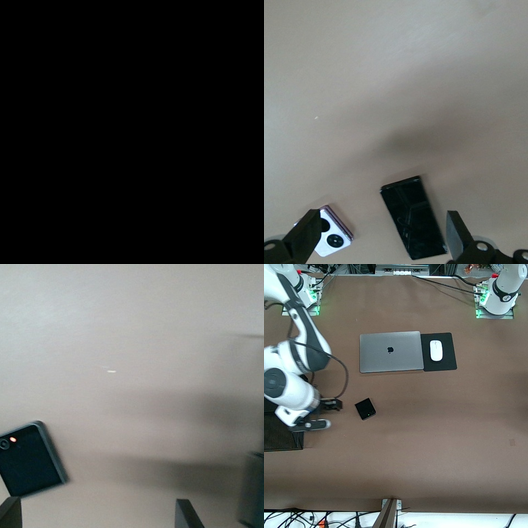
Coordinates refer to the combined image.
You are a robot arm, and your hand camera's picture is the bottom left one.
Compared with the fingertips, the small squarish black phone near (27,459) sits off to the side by 95 mm to the left.
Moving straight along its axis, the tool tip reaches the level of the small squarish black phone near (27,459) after 144 mm.
